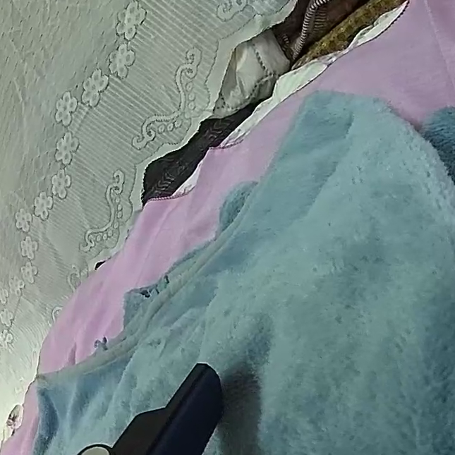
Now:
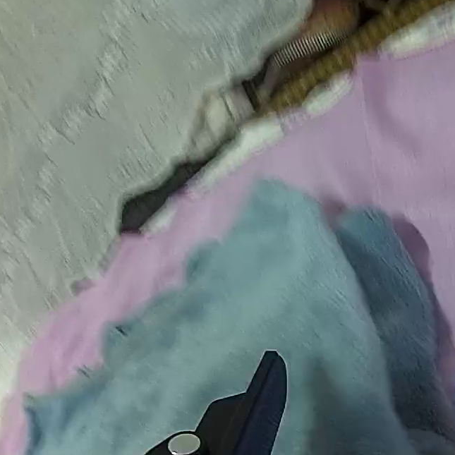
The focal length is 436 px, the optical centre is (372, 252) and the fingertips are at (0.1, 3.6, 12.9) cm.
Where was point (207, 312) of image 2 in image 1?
[249, 253]
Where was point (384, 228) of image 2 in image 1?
out of view
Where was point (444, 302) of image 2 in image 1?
out of view
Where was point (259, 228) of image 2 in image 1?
[313, 146]
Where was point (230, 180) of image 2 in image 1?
[269, 120]
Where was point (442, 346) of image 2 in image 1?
out of view
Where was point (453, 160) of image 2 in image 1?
out of view
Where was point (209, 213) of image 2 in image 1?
[245, 158]
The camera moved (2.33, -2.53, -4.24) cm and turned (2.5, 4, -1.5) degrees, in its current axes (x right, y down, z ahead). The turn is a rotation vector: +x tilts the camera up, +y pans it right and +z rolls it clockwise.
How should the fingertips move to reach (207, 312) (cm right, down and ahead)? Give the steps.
Same point in image 1: (249, 253)
Lens distortion: too large to triangulate
Depth by eye ≈ 22.2 cm
Right of the camera ≈ -9.0 cm
Down from the camera ≈ 3.3 cm
From the fingertips = (right, down, depth) − fingertips = (-9.0, 3.3, 22.2) − (0.1, 3.6, 12.9) = (-9.1, -0.3, 9.3) cm
If I closed now, would that point be between the fingertips? no
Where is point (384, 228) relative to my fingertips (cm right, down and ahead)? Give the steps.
Same point in image 1: out of view, so can't triangulate
Depth by eye ≈ 19.2 cm
Right of the camera = (x − centre x) × depth / focal length = (384 − 372) × 19.2 / 436 = 0.5 cm
Down from the camera = (y − centre y) × depth / focal length = (228 − 252) × 19.2 / 436 = -1.1 cm
From the fingertips = (right, down, depth) − fingertips = (0.5, -1.1, 19.2) − (0.1, 3.6, 12.9) = (0.4, -4.7, 6.3) cm
If I closed now, would that point be between the fingertips? no
